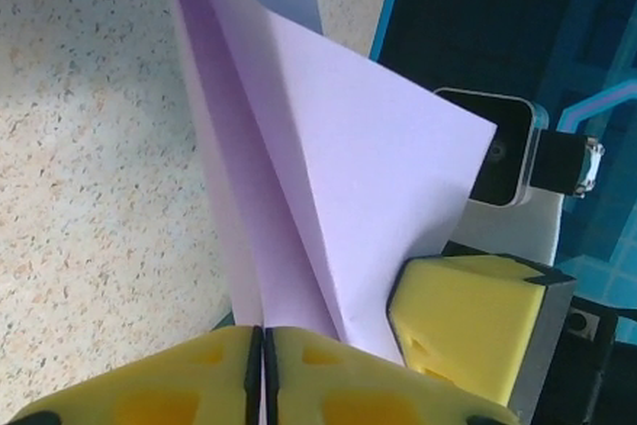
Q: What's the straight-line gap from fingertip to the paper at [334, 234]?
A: Around 1.6 inches
